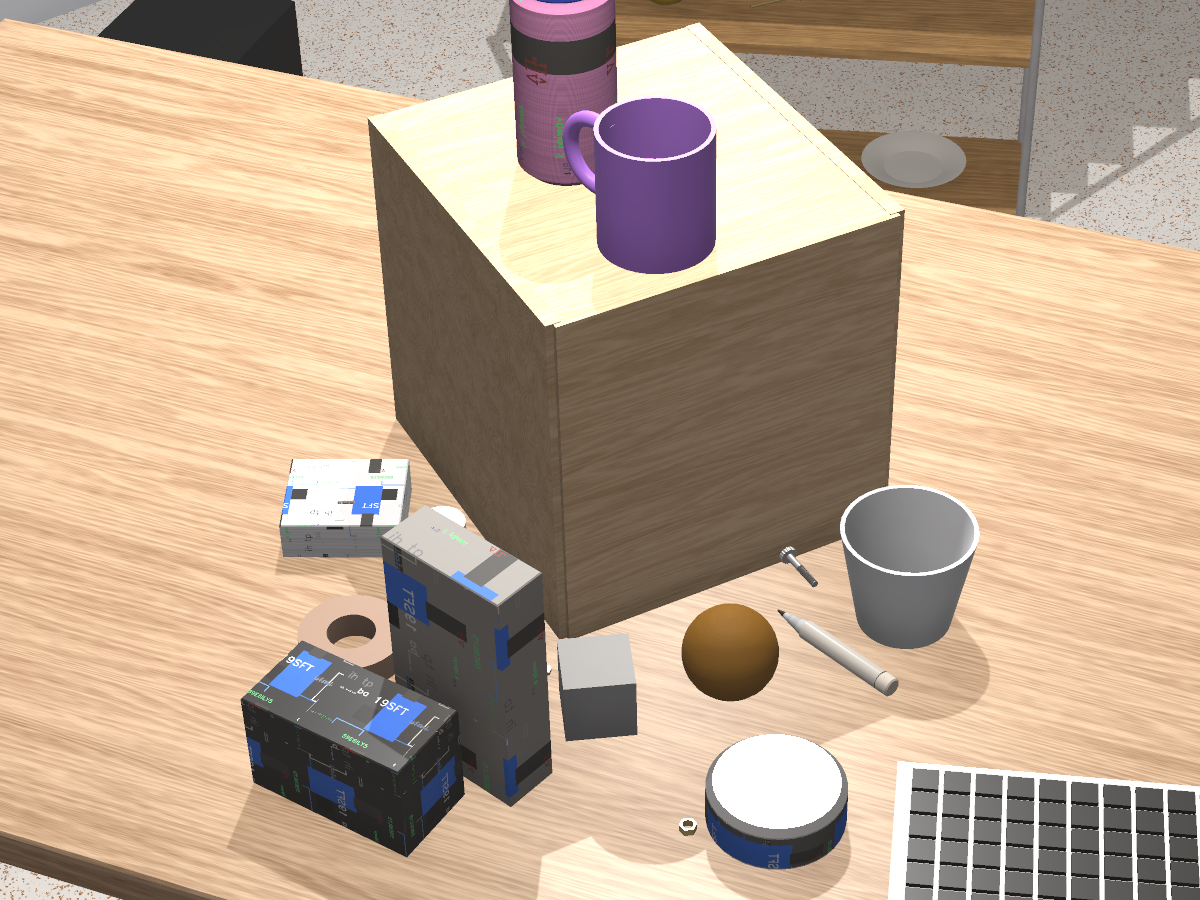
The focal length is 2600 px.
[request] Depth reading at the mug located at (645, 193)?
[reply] 1.54 meters
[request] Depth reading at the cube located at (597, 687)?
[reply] 1.60 meters
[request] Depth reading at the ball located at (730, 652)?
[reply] 1.61 meters
